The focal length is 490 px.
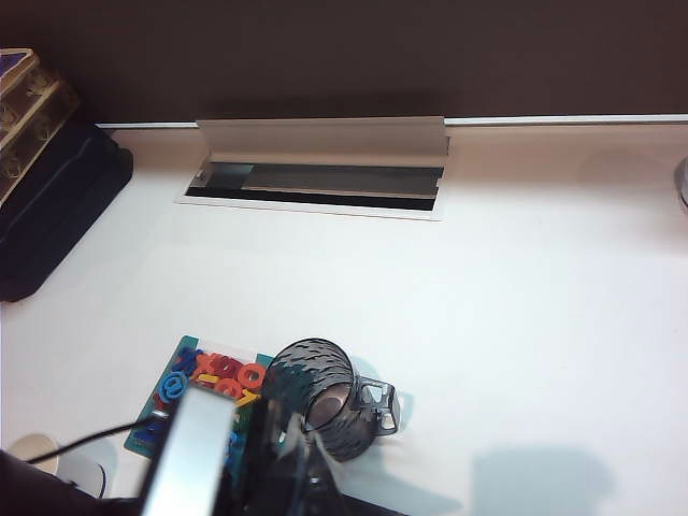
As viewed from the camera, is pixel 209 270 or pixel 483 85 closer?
pixel 483 85

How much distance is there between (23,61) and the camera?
66.3cm

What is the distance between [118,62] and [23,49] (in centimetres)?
13.1

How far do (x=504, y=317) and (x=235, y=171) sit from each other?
440mm

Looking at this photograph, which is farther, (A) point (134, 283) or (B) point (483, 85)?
(A) point (134, 283)

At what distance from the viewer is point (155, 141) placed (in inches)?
32.26

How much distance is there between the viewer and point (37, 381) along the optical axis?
0.59 m

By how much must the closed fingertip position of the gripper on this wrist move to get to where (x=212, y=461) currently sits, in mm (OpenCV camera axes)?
(-43, 40, 89)

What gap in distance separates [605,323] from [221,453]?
376mm

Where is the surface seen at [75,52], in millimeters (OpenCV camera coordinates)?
(-399, -297, 712)

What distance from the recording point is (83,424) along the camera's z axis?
21.23 inches

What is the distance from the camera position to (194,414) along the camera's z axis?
7.65 inches

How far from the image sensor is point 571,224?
508 mm

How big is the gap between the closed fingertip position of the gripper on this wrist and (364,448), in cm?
36.3

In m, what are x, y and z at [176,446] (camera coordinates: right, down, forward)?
(-0.065, 0.071, 0.183)

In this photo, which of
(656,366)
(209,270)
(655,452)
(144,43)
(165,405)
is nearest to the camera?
(655,452)

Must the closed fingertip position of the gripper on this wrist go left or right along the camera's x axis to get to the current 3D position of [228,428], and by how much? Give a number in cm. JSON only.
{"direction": "left", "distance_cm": 4.0}

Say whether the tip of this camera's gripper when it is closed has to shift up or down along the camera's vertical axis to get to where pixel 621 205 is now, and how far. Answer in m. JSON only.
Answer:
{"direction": "up", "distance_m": 0.089}

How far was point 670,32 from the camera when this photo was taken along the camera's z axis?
451mm

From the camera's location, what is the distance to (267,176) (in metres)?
0.69

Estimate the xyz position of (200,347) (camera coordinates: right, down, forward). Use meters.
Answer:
(-0.169, 0.103, 0.552)

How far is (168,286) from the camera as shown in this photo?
62.1 cm

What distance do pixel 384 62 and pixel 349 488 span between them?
0.45 metres

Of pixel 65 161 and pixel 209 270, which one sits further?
pixel 65 161

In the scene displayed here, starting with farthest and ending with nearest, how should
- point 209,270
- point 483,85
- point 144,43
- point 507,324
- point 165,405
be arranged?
point 144,43
point 209,270
point 483,85
point 165,405
point 507,324

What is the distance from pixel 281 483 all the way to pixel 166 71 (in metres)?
0.72

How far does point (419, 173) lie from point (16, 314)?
0.58 metres
